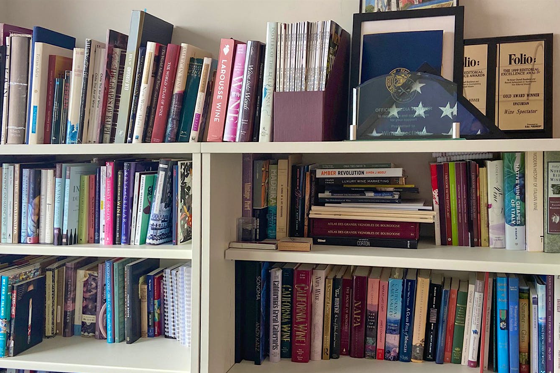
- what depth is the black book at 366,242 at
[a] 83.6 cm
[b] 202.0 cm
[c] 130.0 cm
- b
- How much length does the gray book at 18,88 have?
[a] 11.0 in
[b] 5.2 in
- a
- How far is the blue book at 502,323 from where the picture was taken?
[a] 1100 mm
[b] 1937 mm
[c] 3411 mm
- b
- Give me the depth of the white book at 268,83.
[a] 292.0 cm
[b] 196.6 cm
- b
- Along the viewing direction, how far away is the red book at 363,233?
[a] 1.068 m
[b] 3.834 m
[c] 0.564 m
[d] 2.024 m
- d
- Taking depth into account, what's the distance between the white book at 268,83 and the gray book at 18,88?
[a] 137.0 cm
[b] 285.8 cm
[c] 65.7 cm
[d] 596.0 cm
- c
